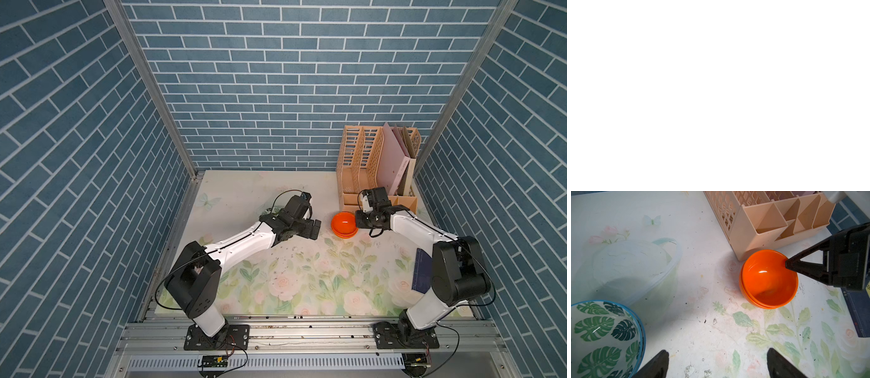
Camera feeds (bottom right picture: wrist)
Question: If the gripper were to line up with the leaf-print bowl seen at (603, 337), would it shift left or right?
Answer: left

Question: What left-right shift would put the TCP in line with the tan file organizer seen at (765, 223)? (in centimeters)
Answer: right: 11.0 centimeters

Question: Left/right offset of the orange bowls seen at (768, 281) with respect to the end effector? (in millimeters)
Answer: right: 121 millimeters

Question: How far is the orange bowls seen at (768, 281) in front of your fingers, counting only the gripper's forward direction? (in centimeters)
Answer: 16.8 centimeters

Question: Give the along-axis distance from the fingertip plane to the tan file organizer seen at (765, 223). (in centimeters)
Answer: 21.8 centimeters

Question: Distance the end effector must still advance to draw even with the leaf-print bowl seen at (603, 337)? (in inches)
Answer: 2.3 inches

